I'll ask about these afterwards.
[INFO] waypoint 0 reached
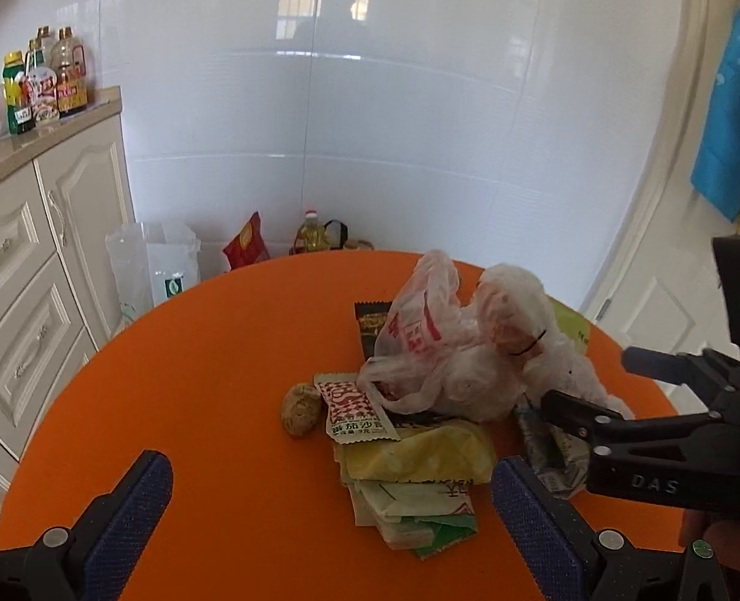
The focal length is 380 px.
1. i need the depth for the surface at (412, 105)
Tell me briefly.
I'd estimate 100.9 centimetres.
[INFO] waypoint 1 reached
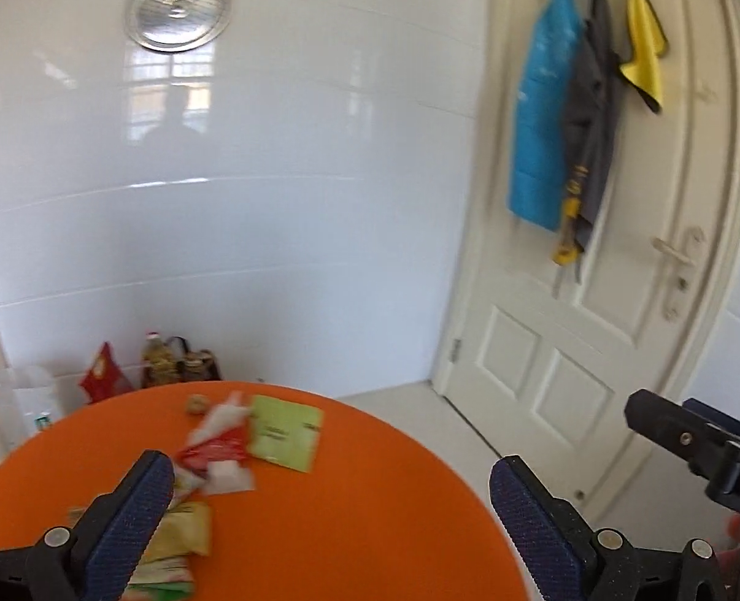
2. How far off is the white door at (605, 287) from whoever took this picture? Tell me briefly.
It's about 98.8 centimetres away.
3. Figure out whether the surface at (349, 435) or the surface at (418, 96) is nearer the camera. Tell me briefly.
The nearer one is the surface at (349, 435).
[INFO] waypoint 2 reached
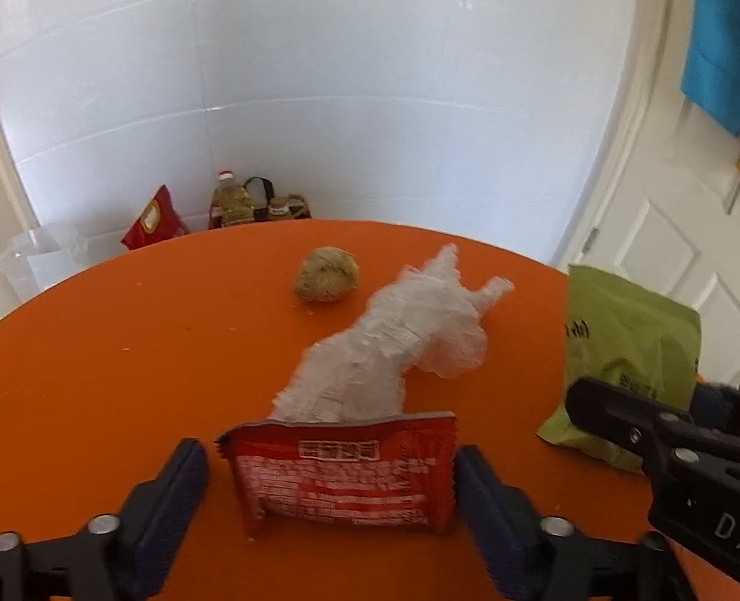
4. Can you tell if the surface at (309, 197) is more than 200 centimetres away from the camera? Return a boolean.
False
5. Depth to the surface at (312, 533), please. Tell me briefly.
It's roughly 12.7 centimetres from the lens.
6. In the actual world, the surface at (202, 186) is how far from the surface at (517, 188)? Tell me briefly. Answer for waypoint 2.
I'd say 97.7 centimetres.
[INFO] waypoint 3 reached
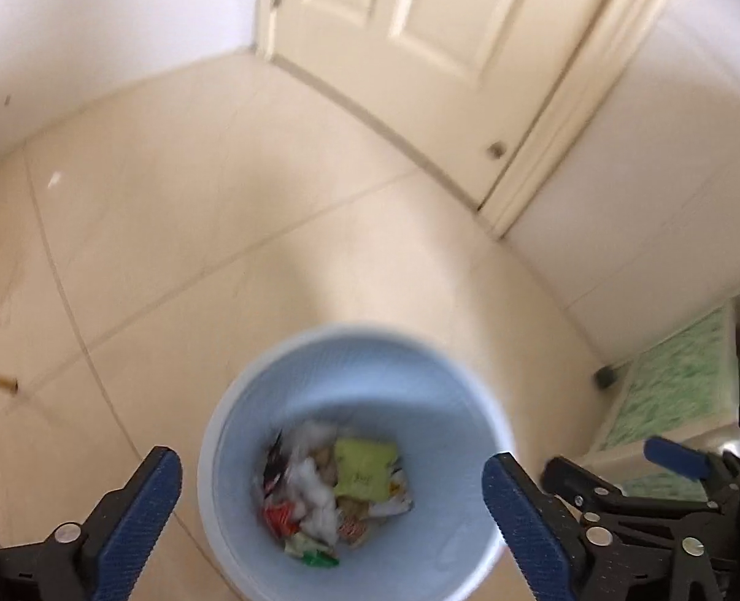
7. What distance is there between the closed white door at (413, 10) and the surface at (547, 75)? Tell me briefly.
Roughly 27.0 centimetres in a straight line.
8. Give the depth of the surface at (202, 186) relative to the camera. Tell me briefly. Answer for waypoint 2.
93.0 centimetres or so.
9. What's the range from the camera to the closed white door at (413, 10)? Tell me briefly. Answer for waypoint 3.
56.0 centimetres.
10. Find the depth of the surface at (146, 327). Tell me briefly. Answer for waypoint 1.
I'd say 120.5 centimetres.
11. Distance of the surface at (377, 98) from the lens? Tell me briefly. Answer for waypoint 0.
I'd estimate 99.4 centimetres.
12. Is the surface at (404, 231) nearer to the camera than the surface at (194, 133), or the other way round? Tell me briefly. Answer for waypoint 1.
That would be the surface at (194, 133).
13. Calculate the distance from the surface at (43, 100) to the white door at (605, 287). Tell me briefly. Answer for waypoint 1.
Roughly 183.0 centimetres in a straight line.
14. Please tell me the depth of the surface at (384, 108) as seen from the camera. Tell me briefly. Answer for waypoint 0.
About 101.4 centimetres from the camera.
